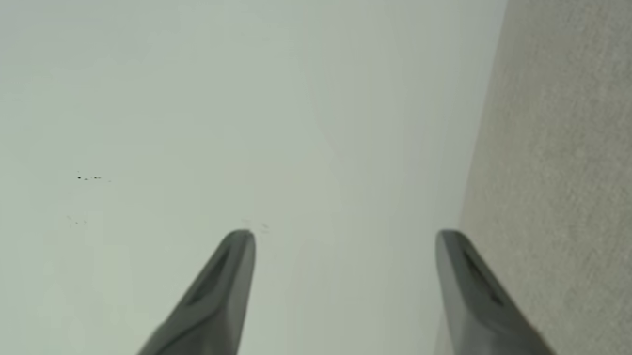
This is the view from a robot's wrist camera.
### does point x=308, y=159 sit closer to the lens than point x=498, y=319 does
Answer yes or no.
No

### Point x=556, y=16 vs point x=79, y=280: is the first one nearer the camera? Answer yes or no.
Yes

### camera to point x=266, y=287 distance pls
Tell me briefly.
Somewhere near 0.788 m.

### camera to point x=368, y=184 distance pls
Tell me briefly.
Close to 0.673 m.

